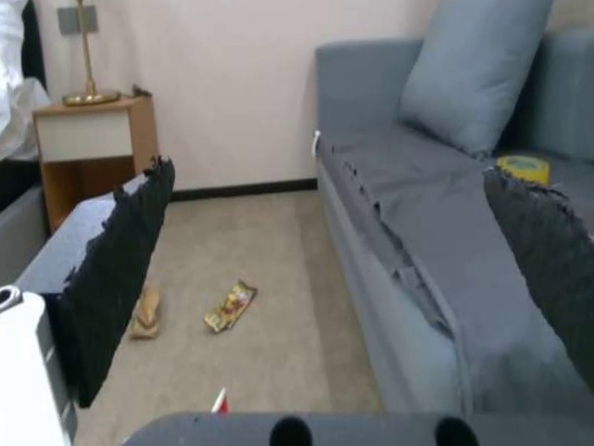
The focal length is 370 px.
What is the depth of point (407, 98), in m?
1.611
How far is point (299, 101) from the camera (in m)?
1.914
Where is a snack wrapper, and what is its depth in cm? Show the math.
Position in the image: (223, 318)
Endpoints: (211, 329), (252, 286)
Span in the image = √((252 - 211)² + (329 - 286)²) = 59 px
True span ≈ 18.7 cm
Distance from the camera = focal length · true span / span in the image = 370 · 18.7 / 59 = 117.3 cm
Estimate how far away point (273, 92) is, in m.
1.894
